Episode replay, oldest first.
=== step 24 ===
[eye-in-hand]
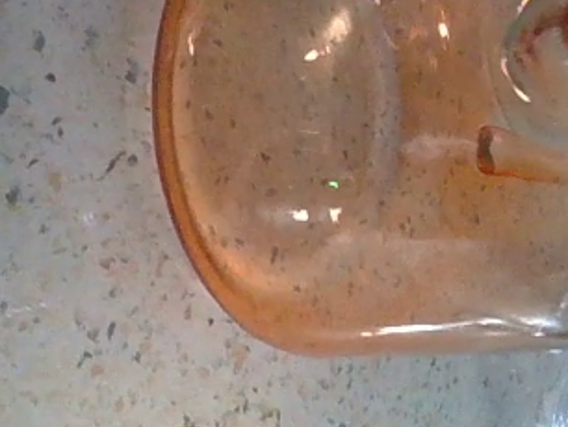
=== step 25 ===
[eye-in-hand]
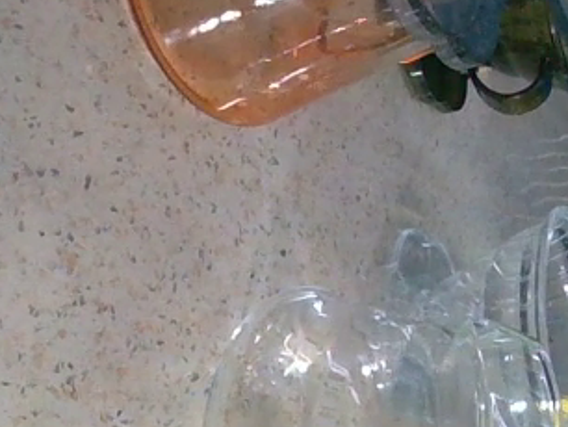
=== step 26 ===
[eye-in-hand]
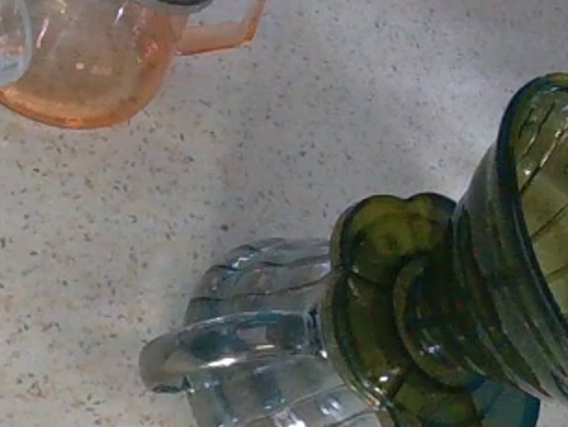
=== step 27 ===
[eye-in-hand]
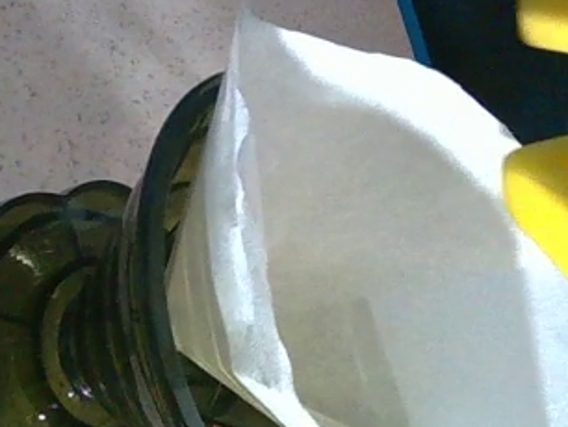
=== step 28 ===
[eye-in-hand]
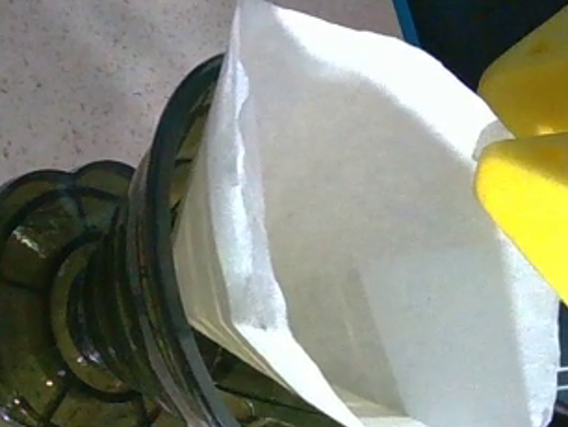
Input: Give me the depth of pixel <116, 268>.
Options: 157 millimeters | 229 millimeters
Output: 157 millimeters
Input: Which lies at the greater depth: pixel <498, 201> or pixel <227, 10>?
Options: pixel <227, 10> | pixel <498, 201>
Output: pixel <227, 10>
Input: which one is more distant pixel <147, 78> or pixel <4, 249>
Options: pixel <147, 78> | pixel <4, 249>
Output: pixel <147, 78>
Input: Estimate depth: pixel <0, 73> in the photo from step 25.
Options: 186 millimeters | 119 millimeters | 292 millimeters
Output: 186 millimeters
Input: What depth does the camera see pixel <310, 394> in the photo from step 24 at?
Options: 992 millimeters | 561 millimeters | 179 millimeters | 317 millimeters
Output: 179 millimeters
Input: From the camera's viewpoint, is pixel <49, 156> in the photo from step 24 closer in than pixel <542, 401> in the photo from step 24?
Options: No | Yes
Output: Yes
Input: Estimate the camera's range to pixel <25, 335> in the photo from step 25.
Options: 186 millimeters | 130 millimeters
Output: 186 millimeters
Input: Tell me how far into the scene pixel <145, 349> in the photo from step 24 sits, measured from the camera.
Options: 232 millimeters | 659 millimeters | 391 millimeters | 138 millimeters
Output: 138 millimeters
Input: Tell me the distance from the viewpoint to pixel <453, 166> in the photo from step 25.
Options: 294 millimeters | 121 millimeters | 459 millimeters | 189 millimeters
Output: 459 millimeters
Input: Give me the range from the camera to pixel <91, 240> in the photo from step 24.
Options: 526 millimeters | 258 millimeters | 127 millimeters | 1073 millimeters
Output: 127 millimeters
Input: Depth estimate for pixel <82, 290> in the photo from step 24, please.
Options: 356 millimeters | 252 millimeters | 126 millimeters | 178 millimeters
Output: 126 millimeters
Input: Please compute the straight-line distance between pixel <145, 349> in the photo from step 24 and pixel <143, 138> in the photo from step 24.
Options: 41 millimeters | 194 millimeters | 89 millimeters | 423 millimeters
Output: 41 millimeters
